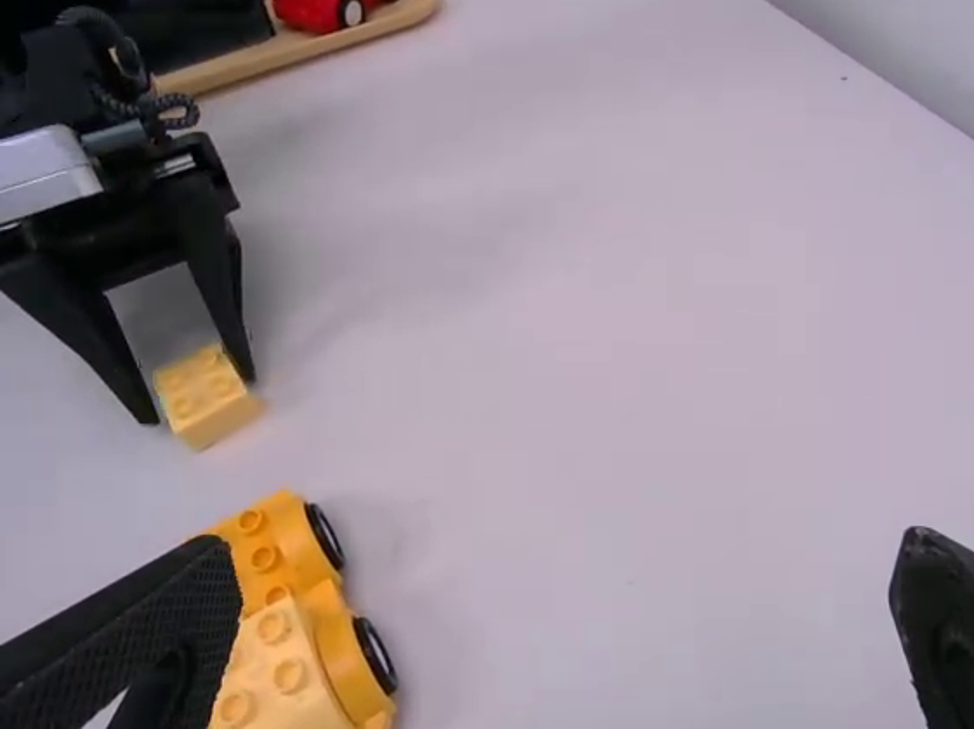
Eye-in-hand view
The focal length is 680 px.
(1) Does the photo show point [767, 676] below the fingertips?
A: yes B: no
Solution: A: yes
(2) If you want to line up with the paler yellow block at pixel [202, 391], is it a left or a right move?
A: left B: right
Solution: A: left
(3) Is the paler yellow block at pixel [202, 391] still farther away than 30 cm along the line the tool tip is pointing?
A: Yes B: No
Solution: B: No
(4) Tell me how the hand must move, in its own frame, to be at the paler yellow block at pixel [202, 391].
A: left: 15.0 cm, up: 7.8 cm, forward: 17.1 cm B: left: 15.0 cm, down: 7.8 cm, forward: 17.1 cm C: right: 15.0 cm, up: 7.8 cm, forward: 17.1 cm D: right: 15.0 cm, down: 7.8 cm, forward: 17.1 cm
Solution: B: left: 15.0 cm, down: 7.8 cm, forward: 17.1 cm
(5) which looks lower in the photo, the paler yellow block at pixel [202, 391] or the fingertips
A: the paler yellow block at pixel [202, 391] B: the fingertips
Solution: B: the fingertips
